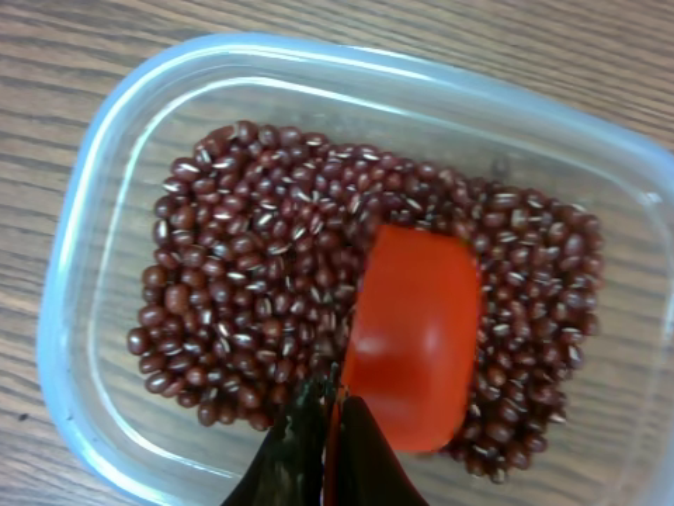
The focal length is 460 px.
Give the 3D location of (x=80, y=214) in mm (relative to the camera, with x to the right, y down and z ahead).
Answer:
(-59, -9, 104)

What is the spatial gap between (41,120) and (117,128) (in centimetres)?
9.7

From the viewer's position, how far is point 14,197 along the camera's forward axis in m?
0.174

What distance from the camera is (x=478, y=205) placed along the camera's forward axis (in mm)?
148

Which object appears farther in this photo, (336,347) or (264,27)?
(264,27)

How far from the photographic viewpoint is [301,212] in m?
0.145

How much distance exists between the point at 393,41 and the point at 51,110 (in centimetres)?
13.4

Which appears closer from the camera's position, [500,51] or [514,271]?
[514,271]

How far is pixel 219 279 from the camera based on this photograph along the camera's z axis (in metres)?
0.142

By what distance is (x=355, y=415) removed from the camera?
0.264 ft

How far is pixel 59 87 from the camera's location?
174mm

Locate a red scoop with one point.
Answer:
(414,331)

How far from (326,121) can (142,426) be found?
5.43 inches

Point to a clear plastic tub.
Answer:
(89, 183)

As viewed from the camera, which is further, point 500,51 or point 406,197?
point 500,51

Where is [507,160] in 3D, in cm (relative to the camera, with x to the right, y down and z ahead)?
(6.5, -3.5, 17.4)

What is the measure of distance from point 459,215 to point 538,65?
0.079 meters

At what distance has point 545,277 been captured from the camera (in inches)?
5.77

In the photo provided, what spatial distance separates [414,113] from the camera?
0.173m
